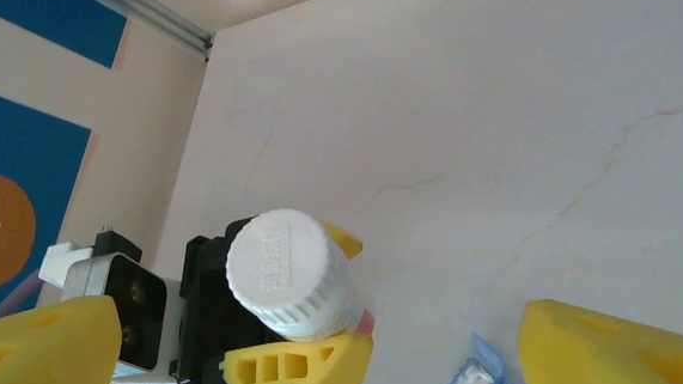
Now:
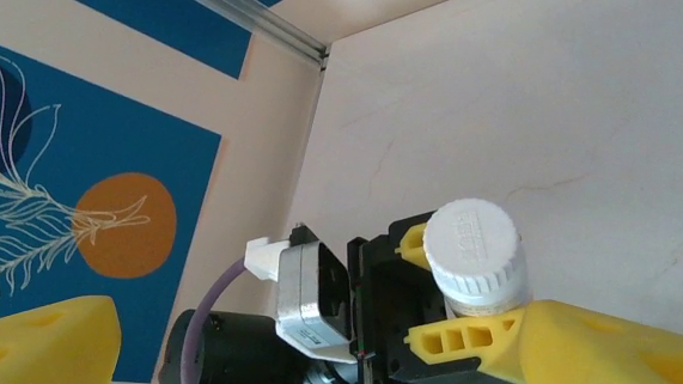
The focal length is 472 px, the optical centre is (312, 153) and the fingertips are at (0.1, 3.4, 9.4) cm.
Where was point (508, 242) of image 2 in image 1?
[317, 266]
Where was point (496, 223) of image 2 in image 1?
[309, 240]
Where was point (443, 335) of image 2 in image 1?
[258, 362]
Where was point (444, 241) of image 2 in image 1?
[248, 261]
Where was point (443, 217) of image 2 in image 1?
[252, 231]
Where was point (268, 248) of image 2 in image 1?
[67, 256]
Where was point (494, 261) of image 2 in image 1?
[297, 289]
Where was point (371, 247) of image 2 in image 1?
[205, 250]
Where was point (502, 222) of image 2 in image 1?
[315, 240]
